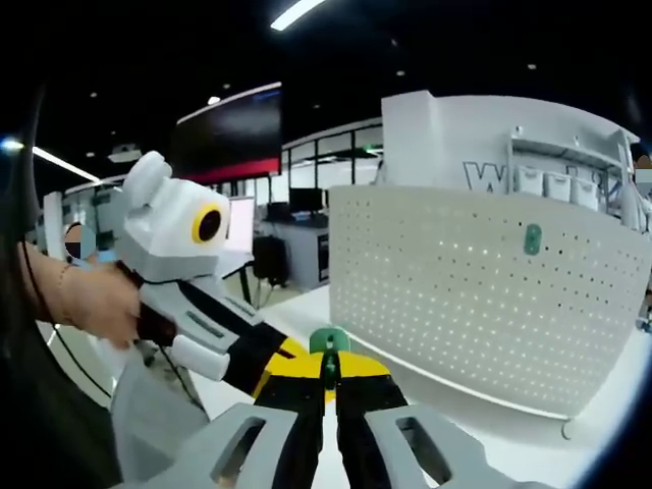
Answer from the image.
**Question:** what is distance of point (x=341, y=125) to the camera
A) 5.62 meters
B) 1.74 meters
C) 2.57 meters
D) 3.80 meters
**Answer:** D

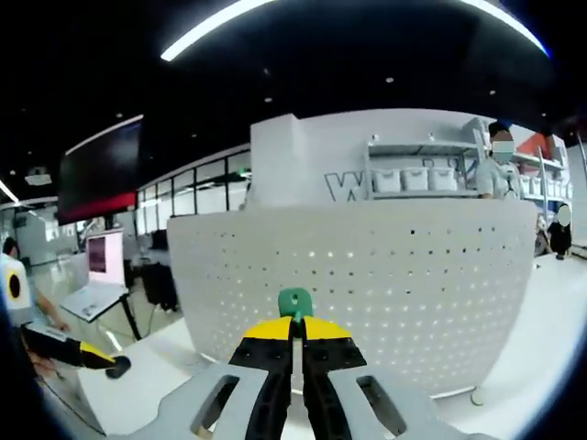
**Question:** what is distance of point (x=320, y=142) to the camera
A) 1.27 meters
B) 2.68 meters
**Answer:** B

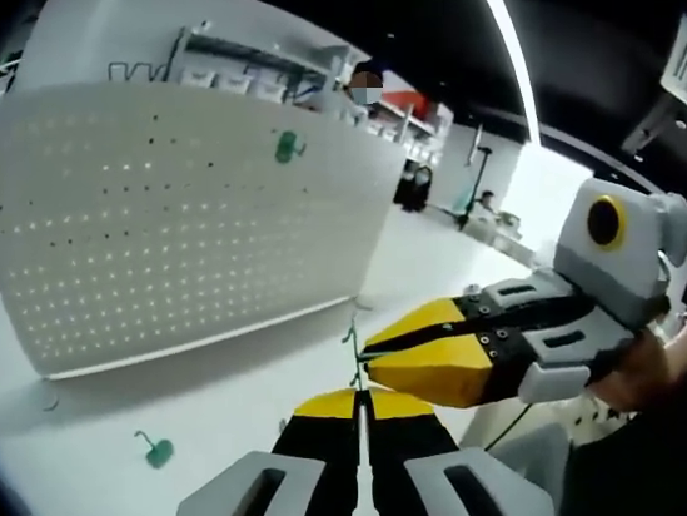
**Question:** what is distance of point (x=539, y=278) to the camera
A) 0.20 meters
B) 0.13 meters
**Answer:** B

